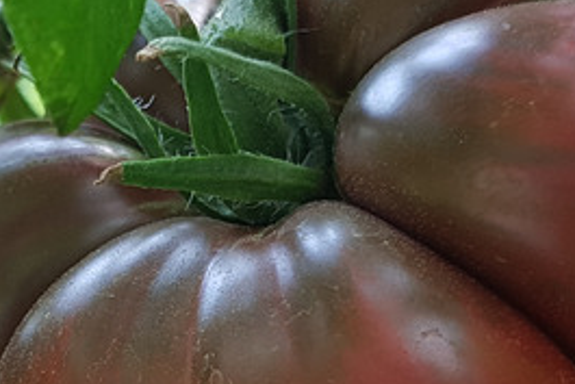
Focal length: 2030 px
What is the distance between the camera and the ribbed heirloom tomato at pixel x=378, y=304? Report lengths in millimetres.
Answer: Maybe 231 millimetres.
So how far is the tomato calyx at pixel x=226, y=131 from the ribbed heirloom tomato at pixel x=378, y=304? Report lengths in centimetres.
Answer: ~3 centimetres
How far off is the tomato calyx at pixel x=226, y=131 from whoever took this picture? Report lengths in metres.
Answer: Somewhere near 0.25 metres.
